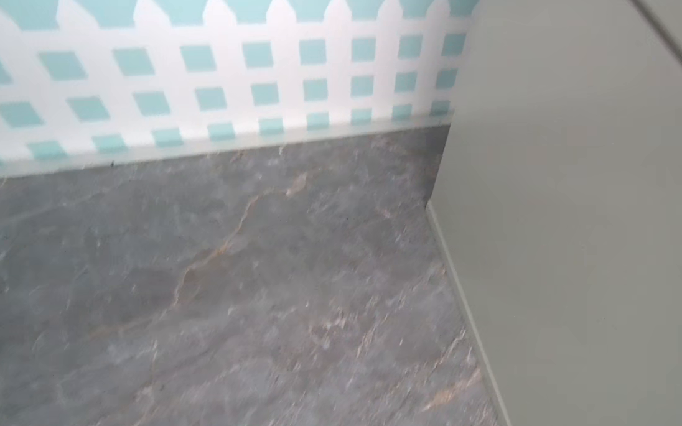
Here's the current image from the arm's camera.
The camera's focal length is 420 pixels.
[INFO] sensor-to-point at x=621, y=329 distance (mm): 197
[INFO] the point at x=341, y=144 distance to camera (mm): 563
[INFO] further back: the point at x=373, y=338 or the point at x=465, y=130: point at x=373, y=338
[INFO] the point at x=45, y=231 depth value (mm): 497
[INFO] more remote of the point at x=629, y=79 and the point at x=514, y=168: point at x=514, y=168
